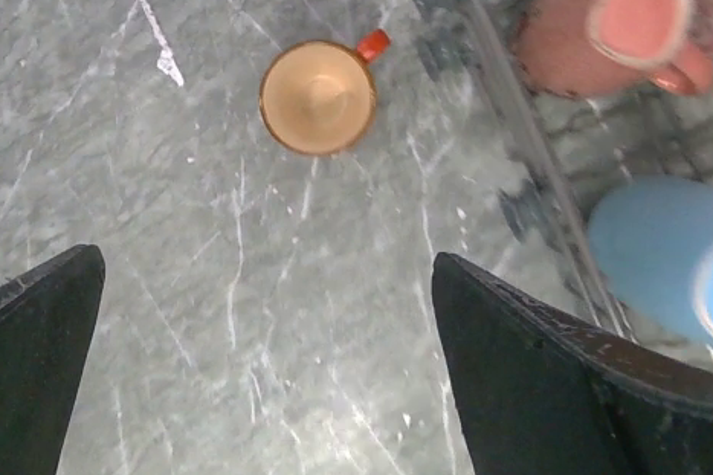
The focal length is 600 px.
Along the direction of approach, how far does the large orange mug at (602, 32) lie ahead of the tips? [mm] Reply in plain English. Measured along the approach axis, the fingertips are short of the large orange mug at (602, 32) by 149 millimetres.
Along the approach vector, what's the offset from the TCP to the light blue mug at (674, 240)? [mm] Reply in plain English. Looking down the gripper's axis, the fingertips are behind the light blue mug at (674, 240) by 81 millimetres.
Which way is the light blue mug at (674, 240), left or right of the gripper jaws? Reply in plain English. With the gripper as reference, the light blue mug at (674, 240) sits to the right.
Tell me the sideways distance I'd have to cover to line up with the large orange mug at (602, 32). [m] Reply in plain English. The left-right offset of the large orange mug at (602, 32) with respect to the end effector is 0.150 metres to the right.
